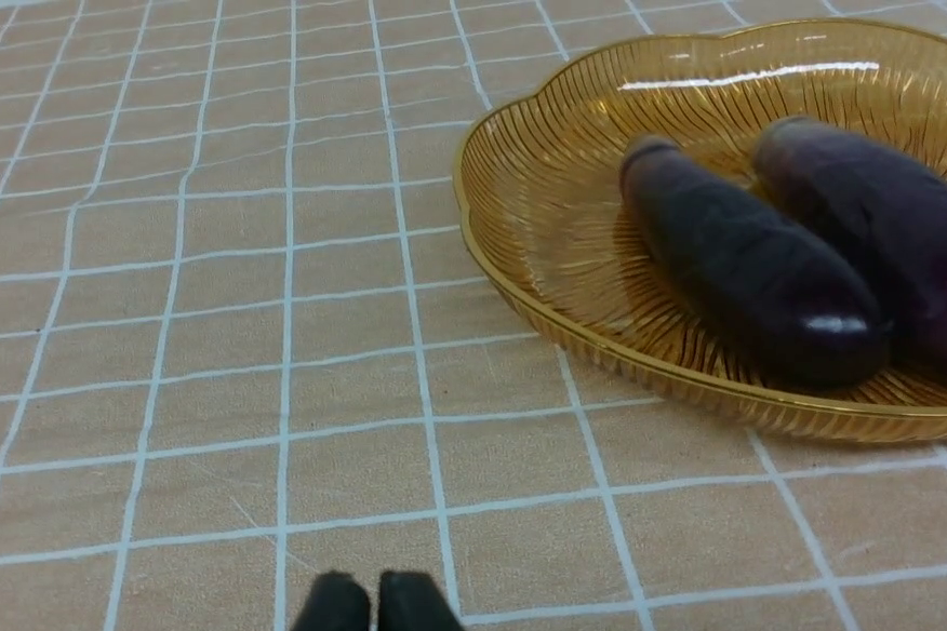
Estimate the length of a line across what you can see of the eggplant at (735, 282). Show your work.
Actual span ≈ 4.2 cm
Edge pixels: (705, 323), (785, 217)
Apparent span = √((785 − 705)² + (323 − 217)²) = 133 px
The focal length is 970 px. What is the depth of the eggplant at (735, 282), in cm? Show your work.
Distance = focal length × actual span ÷ apparent span = 970 × 4.2 ÷ 133 = 30.6 cm
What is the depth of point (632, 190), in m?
0.361
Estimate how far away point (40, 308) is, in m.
0.391
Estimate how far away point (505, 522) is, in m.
0.281
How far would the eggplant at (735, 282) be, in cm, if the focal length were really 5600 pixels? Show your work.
Distance = focal length × actual span ÷ apparent span = 5600 × 4.2 ÷ 133 = 176.8 cm
